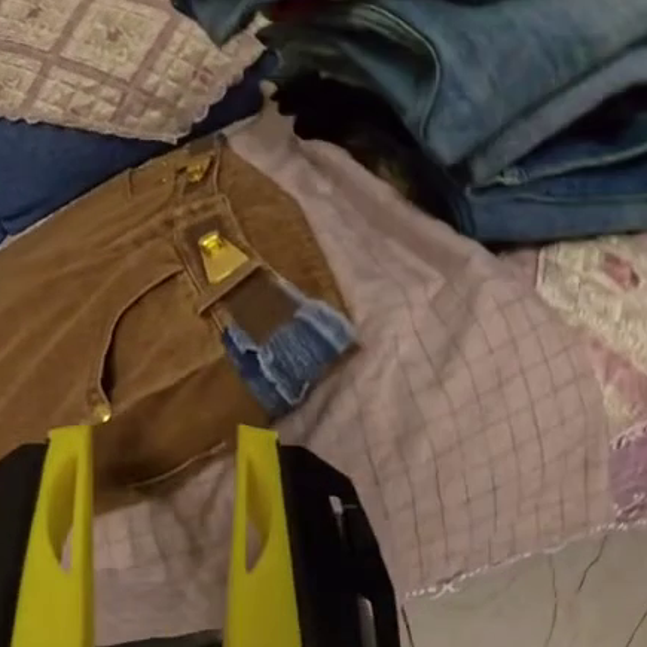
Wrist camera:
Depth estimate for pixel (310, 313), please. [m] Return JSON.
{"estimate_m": 0.265}
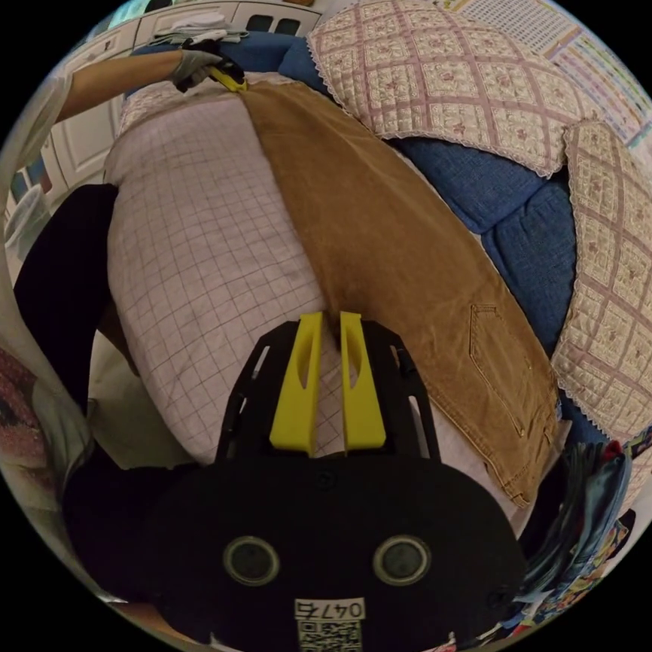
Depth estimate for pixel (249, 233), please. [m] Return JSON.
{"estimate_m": 0.227}
